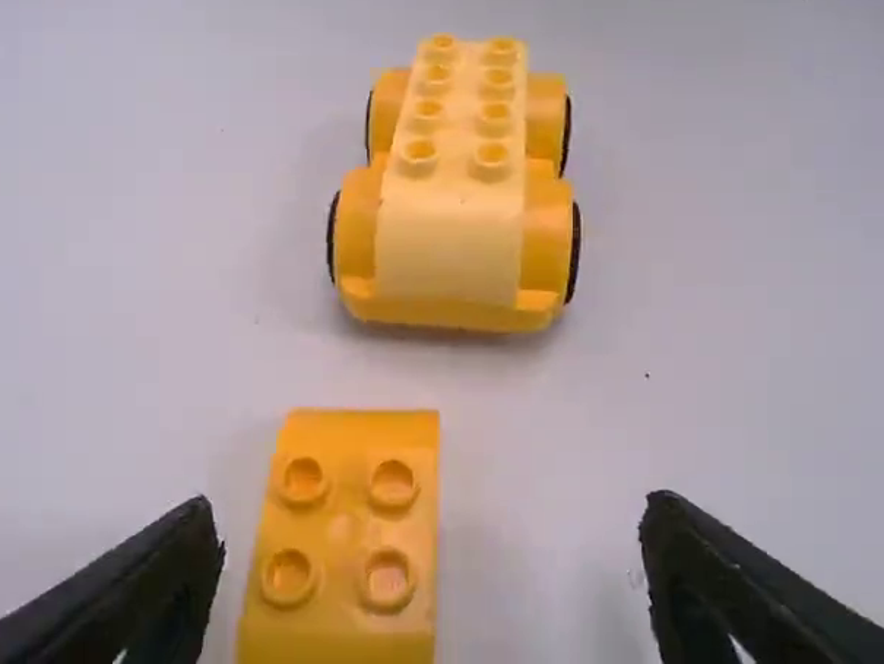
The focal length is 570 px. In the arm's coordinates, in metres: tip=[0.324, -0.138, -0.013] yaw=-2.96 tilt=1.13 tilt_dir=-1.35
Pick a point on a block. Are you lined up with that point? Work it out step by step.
Block: at (339, 533)
Where the gripper would land if it went straight down: (433, 534)
Gap right in the picture ≈ -0.016 m
Gap up in the picture ≈ 0.001 m
Picture right, in the arm's axes = (cos(yaw), sin(yaw)) = (cos(-2.96), sin(-2.96)) = (-0.984, -0.181)
Picture up, in the arm's axes = (-sin(yaw), cos(yaw)) = (0.181, -0.984)
Move = gap right × picture right + gap up × picture up = -0.016 × (-0.984, -0.181) + 0.001 × (0.181, -0.984) = (0.016, 0.002) m
Goal = tip + move = (0.324, -0.138) + (0.016, 0.002) = (0.340, -0.136) m
Distance to move = √(0.016² + 0.002²) = 0.016 m
Lined up (within 0.02 m)? 0.016 < 0.02, so yes
